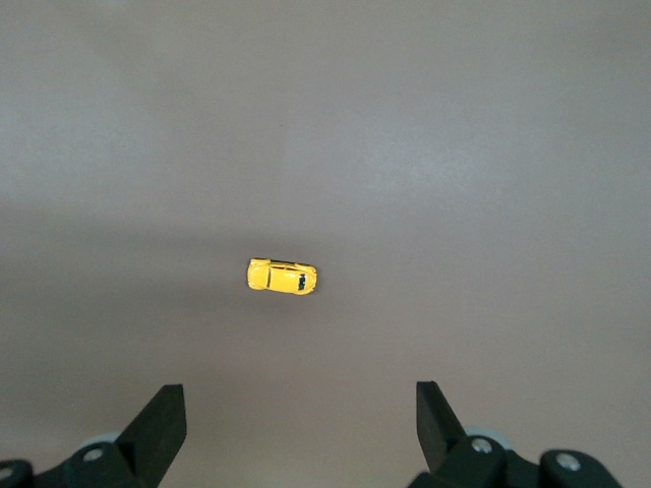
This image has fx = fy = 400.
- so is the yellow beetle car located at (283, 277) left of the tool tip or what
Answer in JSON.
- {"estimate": true}
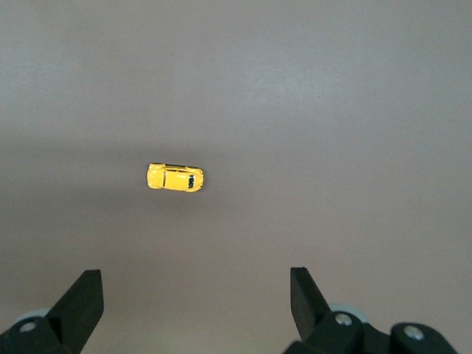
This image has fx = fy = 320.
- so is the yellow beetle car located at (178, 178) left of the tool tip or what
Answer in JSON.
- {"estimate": true}
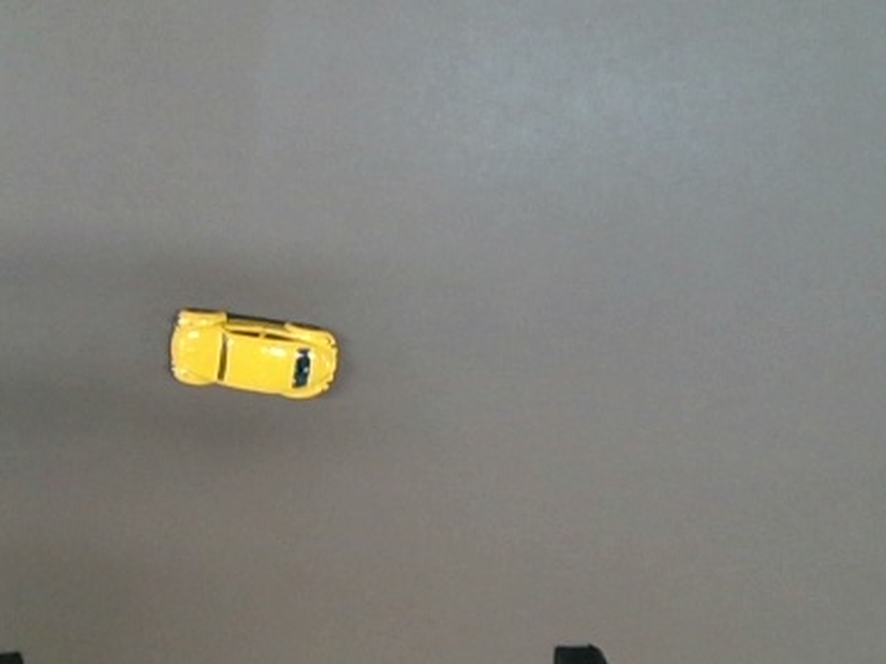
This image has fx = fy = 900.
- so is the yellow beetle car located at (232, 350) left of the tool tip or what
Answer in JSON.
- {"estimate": true}
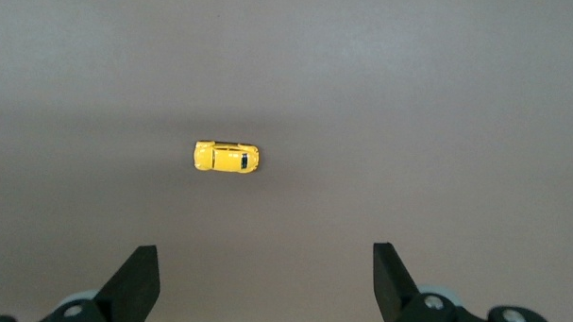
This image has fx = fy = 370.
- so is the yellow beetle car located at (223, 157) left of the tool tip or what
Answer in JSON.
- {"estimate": true}
